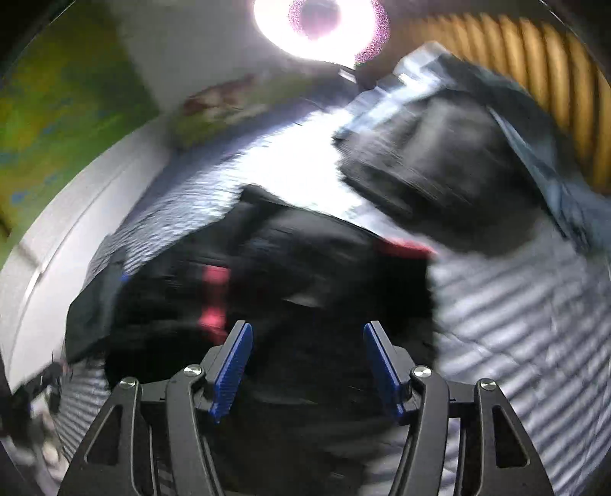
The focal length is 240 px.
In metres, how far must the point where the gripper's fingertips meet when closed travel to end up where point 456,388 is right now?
0.08

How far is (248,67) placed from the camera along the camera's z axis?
1.02 meters

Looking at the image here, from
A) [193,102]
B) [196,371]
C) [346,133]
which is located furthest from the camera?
[193,102]

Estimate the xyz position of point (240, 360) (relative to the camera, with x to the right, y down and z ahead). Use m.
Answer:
(-0.029, 0.044, 0.098)

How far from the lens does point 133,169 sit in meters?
0.94

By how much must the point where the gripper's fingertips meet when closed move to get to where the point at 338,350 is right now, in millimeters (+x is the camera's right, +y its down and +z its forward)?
(24, 31, 47)

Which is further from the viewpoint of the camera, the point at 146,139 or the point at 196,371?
the point at 146,139

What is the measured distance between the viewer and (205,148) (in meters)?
0.95

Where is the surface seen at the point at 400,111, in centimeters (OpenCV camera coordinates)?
(13.5, -21.9, 27.4)

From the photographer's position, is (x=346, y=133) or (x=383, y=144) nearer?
(x=383, y=144)

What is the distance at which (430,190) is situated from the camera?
223 millimetres

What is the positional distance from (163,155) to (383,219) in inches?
57.85

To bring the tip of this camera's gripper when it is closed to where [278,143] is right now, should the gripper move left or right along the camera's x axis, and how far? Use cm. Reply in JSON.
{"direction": "left", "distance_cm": 7.2}

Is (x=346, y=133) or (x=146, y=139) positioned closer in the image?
(x=346, y=133)

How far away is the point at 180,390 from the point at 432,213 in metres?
0.27

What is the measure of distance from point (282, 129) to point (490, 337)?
71.9 cm

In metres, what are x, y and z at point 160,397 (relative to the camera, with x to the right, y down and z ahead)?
(-0.051, 0.047, 0.062)

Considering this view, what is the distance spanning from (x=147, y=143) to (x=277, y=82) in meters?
0.82

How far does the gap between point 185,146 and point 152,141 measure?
0.787 feet

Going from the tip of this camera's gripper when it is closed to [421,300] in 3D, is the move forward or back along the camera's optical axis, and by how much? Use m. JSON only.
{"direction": "forward", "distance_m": 0.053}

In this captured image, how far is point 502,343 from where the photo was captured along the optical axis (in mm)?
152

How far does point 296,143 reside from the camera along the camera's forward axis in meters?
0.51

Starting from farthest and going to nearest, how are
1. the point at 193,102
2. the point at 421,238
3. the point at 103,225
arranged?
the point at 193,102 → the point at 103,225 → the point at 421,238

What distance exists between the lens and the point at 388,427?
5.34 inches

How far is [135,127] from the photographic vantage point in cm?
93.3

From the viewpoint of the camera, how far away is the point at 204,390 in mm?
68

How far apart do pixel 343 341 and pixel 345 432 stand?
0.243 feet
